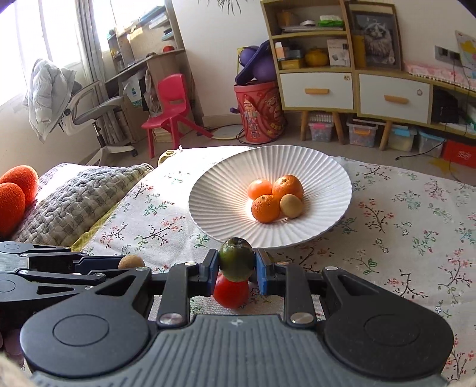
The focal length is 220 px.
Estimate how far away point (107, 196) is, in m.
0.403
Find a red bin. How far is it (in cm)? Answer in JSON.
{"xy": [263, 121], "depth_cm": 117.5}
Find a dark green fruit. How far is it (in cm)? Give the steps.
Location: (235, 253)
Endpoints: (236, 237), (236, 282)
Size in the image = 282 − 237 = 45 px
Physical size ≈ 2.9 cm
Distance from the camera = focal length × physical size ÷ size in the image = 220 × 2.9 ÷ 45 = 14.2 cm
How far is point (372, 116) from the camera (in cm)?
84.7
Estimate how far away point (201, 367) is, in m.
0.038
